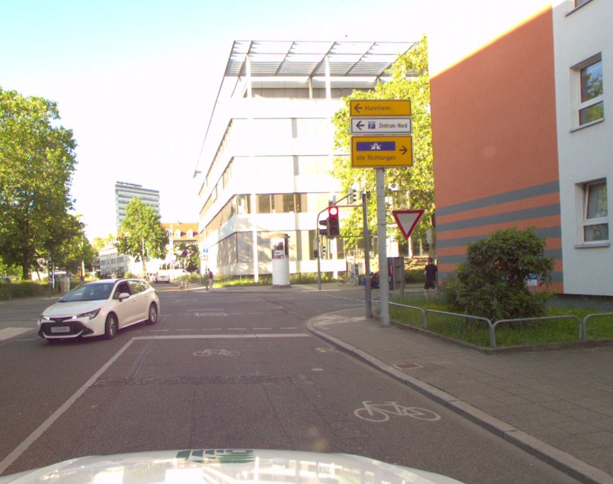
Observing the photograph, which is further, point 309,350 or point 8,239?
point 8,239

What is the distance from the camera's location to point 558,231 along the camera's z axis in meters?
13.5

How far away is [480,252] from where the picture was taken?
9.69 metres

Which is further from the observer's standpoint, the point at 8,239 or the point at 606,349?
the point at 8,239

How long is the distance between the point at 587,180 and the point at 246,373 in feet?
32.8

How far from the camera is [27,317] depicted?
16637 mm

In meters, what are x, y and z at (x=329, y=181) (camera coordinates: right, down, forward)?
(1.80, -6.01, 49.92)

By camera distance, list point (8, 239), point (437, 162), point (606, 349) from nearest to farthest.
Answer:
point (606, 349) < point (437, 162) < point (8, 239)

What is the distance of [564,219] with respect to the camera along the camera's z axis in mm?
13373

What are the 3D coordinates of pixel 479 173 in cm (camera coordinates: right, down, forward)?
(513, -208, 1638)

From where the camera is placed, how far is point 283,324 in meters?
13.6

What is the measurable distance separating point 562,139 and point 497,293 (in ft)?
19.3

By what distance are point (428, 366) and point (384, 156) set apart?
5.83 meters

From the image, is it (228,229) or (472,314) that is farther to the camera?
(228,229)

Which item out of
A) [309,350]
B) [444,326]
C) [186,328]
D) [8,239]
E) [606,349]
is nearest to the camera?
[606,349]

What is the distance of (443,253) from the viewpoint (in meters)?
18.2

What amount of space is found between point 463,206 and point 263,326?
8288 millimetres

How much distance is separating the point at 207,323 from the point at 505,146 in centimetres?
997

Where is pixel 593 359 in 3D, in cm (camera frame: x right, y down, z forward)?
(391, 167, 758)

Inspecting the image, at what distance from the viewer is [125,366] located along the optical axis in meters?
7.15

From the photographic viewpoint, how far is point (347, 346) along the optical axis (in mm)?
9534

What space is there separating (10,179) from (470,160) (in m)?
26.4

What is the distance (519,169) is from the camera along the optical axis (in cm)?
1477
